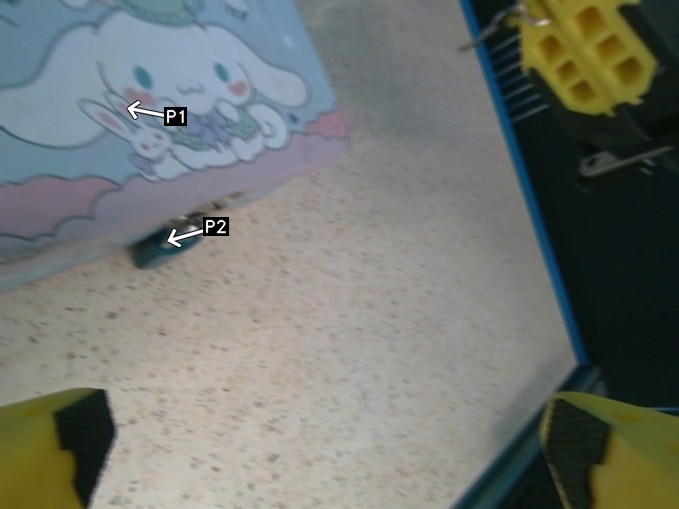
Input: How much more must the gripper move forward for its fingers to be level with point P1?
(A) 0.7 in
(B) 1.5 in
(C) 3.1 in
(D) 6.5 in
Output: (C) 3.1 in
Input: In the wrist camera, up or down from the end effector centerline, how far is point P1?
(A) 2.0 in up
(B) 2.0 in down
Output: (A) 2.0 in up
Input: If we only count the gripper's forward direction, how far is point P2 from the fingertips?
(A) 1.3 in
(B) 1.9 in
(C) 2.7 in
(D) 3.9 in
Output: (D) 3.9 in
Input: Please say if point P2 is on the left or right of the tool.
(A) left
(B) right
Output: (A) left
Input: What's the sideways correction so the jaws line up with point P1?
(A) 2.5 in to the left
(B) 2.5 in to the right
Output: (A) 2.5 in to the left
